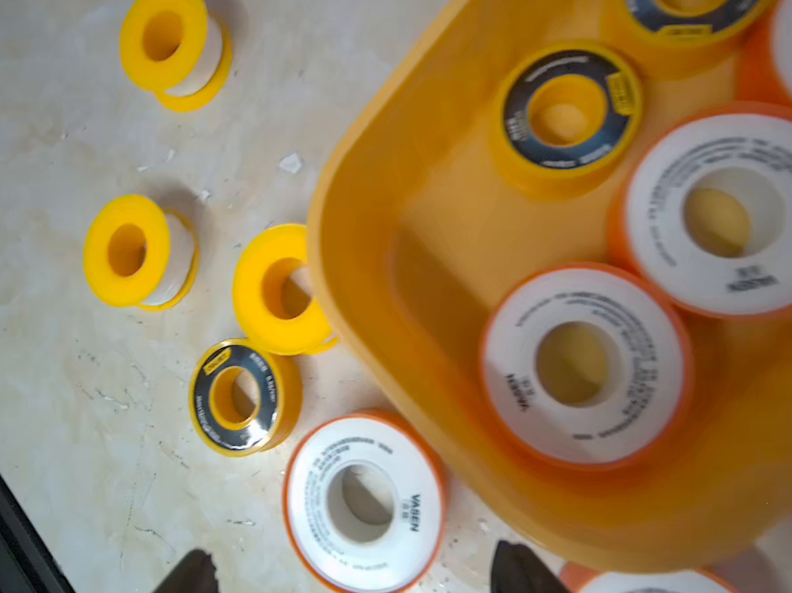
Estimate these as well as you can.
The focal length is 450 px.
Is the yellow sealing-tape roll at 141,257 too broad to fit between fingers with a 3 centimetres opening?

yes

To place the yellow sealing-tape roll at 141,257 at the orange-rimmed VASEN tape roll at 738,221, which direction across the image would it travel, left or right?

right

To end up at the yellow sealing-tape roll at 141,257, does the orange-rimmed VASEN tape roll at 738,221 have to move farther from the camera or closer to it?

farther

